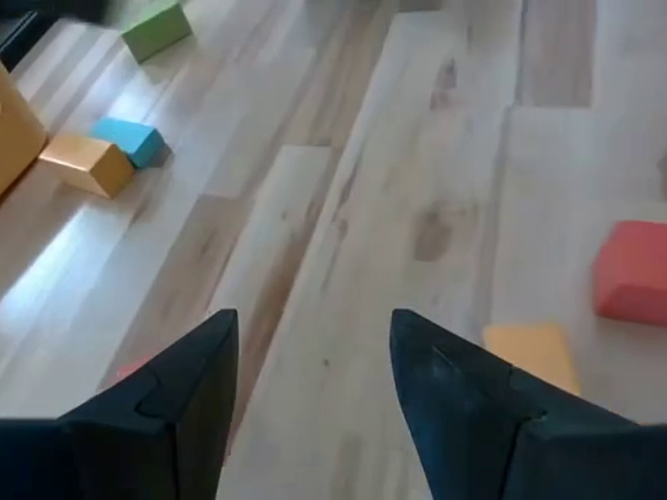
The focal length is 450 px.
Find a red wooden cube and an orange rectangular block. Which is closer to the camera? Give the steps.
Red wooden cube: at (653, 271), depth: about 16.8 cm
Orange rectangular block: at (88, 161), depth: about 31.0 cm
Depths: 16.8 < 31.0
Closer to the camera: red wooden cube
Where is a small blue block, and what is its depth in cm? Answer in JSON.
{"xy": [131, 139], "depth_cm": 33.3}
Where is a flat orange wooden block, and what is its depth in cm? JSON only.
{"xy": [532, 352], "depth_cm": 18.0}
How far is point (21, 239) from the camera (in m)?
0.333
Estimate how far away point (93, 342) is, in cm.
26.4
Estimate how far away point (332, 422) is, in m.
0.202
